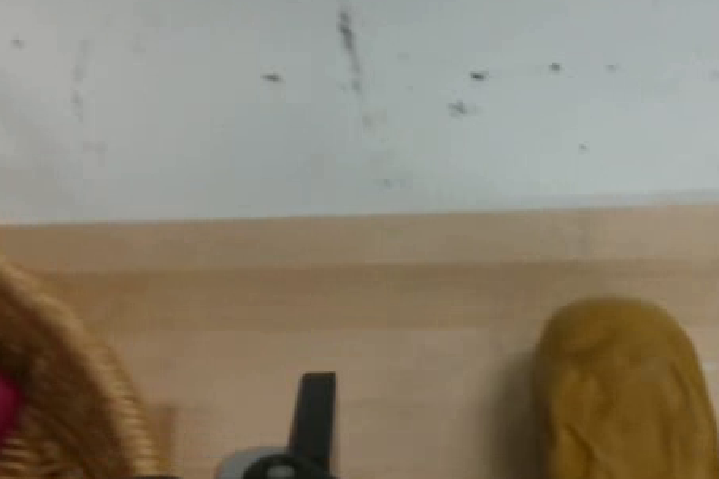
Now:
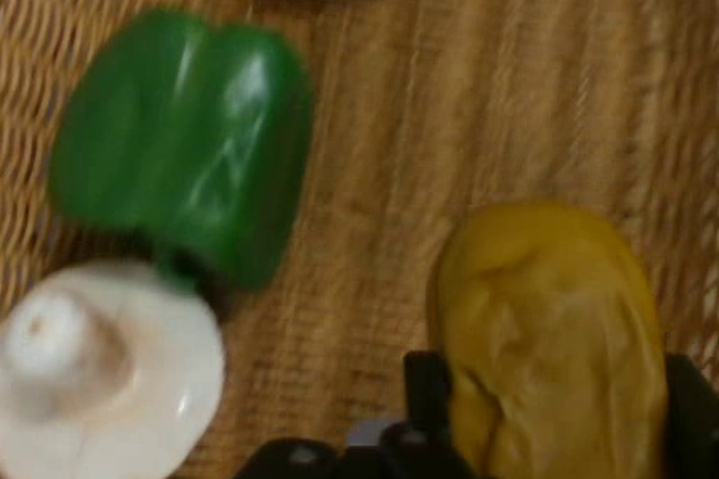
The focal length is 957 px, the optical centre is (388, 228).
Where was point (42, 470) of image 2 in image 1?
out of view
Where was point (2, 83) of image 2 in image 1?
out of view
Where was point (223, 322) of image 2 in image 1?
out of view
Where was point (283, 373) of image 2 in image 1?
out of view
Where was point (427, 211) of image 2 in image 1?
out of view
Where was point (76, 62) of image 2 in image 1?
out of view
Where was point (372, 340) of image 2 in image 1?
out of view
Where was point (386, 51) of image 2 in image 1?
out of view
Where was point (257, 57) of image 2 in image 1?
out of view
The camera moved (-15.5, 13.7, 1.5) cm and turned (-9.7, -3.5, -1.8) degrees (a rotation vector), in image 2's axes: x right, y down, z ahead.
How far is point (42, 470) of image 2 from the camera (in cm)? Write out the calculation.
In image 1: out of view, so can't triangulate
Estimated depth: about 30.5 cm
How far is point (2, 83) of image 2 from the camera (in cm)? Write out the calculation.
In image 1: out of view, so can't triangulate
Estimated depth: about 32.2 cm
